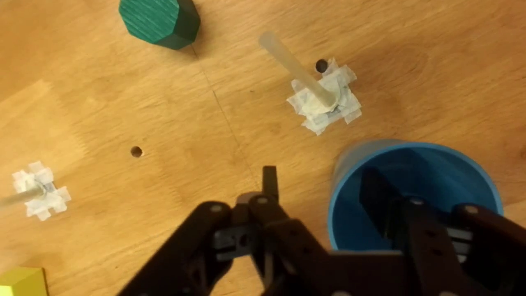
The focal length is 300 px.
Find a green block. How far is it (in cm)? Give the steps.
Position in the image: (161, 21)
Endpoints: (125, 24), (199, 24)
Size in the image = 199 − 125 = 74 px
Physical size ≈ 4.8 cm
Depth = focal length × physical size ÷ size in the image = 300 × 4.8 ÷ 74 = 19.5 cm
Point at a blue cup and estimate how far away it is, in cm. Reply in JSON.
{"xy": [433, 174], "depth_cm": 18.3}
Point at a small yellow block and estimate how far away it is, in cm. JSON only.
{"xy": [22, 282], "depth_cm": 26.1}
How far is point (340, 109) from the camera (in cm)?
21.5
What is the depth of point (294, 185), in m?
0.23
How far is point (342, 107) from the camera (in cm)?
21.5
